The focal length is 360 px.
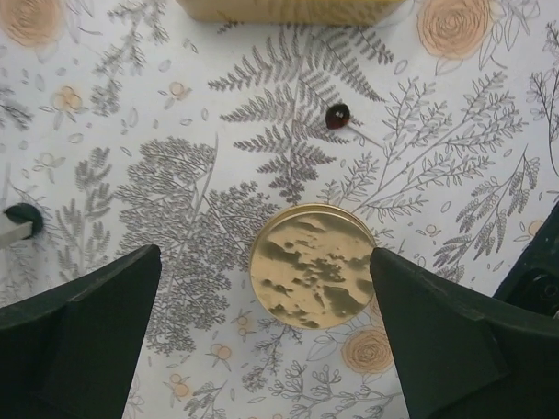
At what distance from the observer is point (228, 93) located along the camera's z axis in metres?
0.210

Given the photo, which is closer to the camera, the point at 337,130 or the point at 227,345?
the point at 337,130

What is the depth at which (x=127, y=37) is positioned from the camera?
201 mm

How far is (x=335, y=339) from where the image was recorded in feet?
0.837

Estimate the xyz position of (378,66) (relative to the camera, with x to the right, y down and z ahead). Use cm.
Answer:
(5.6, -8.1, 20.7)

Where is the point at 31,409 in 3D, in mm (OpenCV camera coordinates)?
(-50, 40, 70)

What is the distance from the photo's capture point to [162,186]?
0.738 feet

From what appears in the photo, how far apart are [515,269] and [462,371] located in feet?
0.643

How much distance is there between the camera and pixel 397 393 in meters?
0.268

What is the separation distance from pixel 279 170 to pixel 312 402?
7.03 inches

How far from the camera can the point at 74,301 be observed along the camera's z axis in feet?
0.279

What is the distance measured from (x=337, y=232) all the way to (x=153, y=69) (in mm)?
145

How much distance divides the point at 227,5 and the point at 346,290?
0.175 metres

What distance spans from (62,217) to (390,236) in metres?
0.214

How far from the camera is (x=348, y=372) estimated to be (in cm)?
26.3

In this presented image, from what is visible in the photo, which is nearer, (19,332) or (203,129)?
(19,332)

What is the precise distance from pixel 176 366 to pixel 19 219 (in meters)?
0.147

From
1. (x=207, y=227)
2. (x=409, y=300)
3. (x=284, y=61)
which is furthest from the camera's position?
(x=207, y=227)

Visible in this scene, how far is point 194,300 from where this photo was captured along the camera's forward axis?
0.246 meters

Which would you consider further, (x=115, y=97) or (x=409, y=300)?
(x=115, y=97)

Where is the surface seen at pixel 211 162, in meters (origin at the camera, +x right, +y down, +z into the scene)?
(-0.042, -0.029, 0.221)

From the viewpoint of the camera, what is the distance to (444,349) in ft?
0.296

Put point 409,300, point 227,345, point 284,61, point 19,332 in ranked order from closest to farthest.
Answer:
point 19,332 < point 409,300 < point 284,61 < point 227,345
